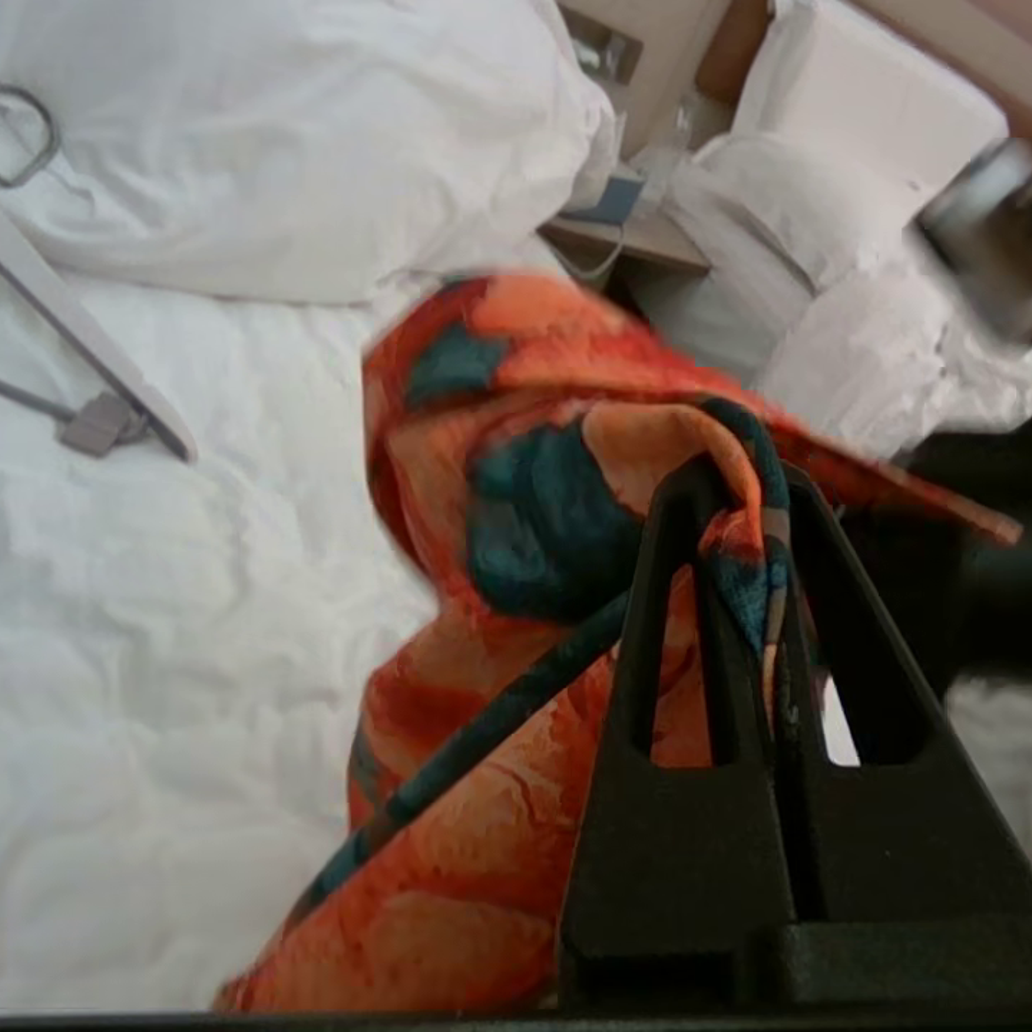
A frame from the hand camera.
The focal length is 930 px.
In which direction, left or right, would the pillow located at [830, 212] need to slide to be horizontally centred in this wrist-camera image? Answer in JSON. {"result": "left"}
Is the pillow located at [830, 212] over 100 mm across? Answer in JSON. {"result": true}
